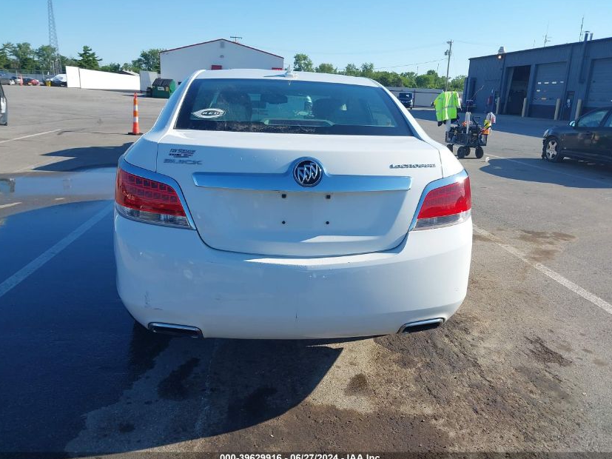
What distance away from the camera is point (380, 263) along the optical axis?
102 inches

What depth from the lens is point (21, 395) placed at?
2892 millimetres

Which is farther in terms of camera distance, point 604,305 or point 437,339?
point 604,305

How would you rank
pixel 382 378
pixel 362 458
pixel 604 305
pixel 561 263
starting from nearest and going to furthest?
pixel 362 458 → pixel 382 378 → pixel 604 305 → pixel 561 263

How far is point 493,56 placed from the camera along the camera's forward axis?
50.4 m

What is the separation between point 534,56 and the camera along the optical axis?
4465cm

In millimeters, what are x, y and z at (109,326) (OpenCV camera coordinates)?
(-1417, 698, 3768)

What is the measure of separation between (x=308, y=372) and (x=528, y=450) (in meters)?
1.30

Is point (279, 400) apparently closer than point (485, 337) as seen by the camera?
Yes

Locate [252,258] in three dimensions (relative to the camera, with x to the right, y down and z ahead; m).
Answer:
(-0.26, 0.14, 2.53)

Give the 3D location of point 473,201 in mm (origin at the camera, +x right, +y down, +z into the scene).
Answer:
(2701, -448, 8446)

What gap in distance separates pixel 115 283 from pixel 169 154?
2.34 m

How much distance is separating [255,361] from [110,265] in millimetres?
2216

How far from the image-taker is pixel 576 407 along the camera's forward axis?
9.83 ft

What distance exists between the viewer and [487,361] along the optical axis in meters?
3.48

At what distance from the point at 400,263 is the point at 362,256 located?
19 cm

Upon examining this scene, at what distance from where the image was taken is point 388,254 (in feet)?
8.63

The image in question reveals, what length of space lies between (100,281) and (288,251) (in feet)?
8.62

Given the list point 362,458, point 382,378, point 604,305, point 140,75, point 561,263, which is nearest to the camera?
point 362,458

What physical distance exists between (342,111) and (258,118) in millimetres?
582

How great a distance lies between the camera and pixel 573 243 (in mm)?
6384

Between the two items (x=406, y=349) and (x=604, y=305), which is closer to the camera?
(x=406, y=349)

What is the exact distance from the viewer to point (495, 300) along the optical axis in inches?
179
